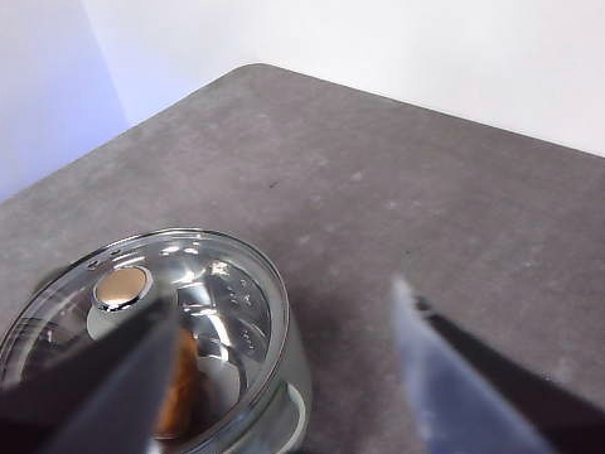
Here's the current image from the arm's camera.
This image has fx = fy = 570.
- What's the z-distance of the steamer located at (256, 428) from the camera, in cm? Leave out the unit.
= 40.7
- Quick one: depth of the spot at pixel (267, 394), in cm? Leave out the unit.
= 41.4
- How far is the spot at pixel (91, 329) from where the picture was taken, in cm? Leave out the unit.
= 42.7
